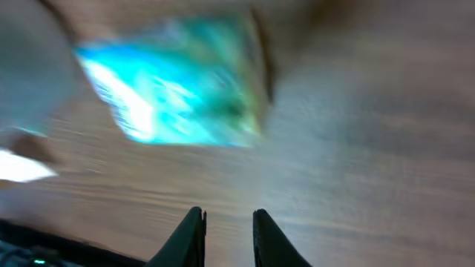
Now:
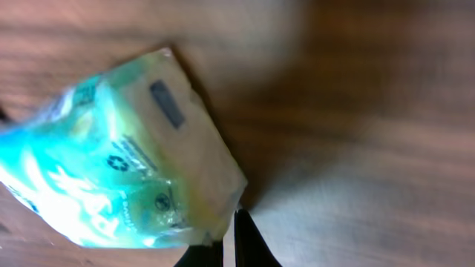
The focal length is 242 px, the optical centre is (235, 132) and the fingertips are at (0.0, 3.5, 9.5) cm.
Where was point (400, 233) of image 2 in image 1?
[381, 127]
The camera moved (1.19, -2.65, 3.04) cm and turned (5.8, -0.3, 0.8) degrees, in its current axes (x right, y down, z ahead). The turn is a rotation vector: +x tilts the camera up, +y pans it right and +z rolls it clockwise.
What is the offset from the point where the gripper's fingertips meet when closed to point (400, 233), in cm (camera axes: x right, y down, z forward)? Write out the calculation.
Match in image 1: (381, 127)
Lens distortion: small
With the camera's turn undone = (381, 127) rotated by (-5.8, 0.3, -0.8) degrees = (383, 149)
Parallax in y = 149 − 233 = -84 px
Pixels from centre = 149 − 132 = 17 px
Depth = (focal length × move down − pixels from centre × move ahead) / parallax = (242 × (-2.65) − 17 × 3.04) / (-84) = (-641.3 − 51.68) / (-84) = -692.98 / (-84) = 8.2 cm
Right of the camera = (x − centre x) × depth / focal length = (400 − 235) × 8.2 / 242 = 5.6 cm
Down from the camera = (y − centre y) × depth / focal length = (233 − 132) × 8.2 / 242 = 3.4 cm
Offset = (right, down, depth) − fingertips = (5.6, 3.4, 8.2) − (0.0, 3.5, 9.5) = (5.6, -0.1, -1.3) cm
Between the fingers? no
